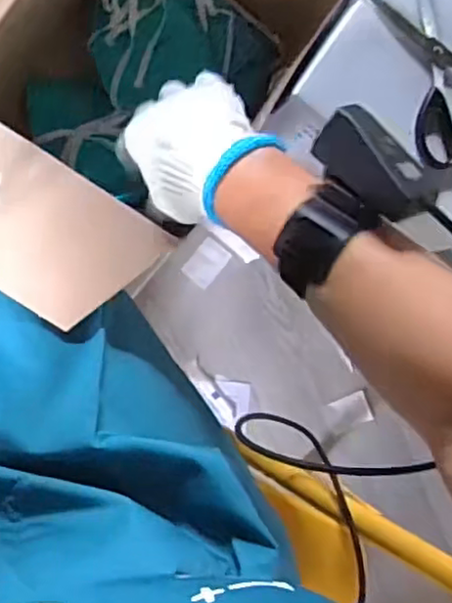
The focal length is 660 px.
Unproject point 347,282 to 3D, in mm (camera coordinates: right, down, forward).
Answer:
(66, -10, 377)

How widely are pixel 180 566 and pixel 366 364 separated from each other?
163 millimetres

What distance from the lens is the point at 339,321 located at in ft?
1.252

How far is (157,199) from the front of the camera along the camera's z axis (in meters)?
0.468

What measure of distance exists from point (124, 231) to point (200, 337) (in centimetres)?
58.8

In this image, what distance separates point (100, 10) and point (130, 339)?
32.8cm

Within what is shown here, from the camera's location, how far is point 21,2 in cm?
46.5

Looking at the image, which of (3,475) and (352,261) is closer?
(352,261)

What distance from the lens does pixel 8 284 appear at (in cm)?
45.7

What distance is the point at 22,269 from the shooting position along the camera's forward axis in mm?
458

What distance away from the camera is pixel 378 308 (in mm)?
370

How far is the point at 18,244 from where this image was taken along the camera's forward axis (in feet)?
1.495

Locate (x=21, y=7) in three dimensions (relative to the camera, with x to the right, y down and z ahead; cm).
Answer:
(-14.9, -21.3, 46.7)

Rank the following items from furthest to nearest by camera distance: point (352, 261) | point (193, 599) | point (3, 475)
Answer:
point (3, 475), point (352, 261), point (193, 599)

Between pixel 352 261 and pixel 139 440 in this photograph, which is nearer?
pixel 352 261

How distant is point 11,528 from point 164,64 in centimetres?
43.6

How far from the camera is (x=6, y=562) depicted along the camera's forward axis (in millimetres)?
384

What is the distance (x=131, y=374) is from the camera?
1.617 ft

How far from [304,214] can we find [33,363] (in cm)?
21.9

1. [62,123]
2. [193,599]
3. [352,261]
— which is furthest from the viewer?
[62,123]

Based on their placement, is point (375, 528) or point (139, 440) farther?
point (375, 528)

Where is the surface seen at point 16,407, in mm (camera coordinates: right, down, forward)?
(-151, 76, 459)

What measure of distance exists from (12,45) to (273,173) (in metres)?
0.227
